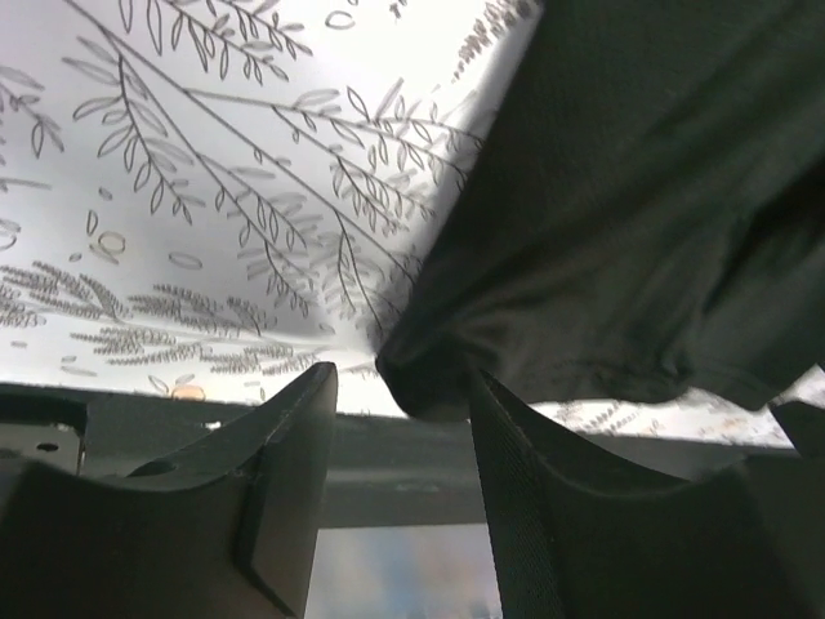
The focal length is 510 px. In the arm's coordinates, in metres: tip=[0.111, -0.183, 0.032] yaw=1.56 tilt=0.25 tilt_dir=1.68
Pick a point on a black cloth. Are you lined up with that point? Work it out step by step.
Black cloth: at (628, 252)
Spot straight below the gripper: (392, 358)
Error right in the picture ≈ 0.069 m
Error up in the picture ≈ 0.030 m
Picture right, in the arm's axes = (cos(yaw), sin(yaw)) = (cos(1.56), sin(1.56)) = (0.011, 1.000)
Picture up, in the arm's axes = (-sin(yaw), cos(yaw)) = (-1.000, 0.011)
Move = error right × picture right + error up × picture up = 0.069 × (0.011, 1.000) + 0.030 × (-1.000, 0.011) = (-0.029, 0.069) m
Target = tip + move = (0.111, -0.183) + (-0.029, 0.069) = (0.082, -0.114) m
Distance to move = √((-0.029)² + 0.069²) = 0.075 m
Lined up (within 0.02 m)? 0.075 ≥ 0.02, so no
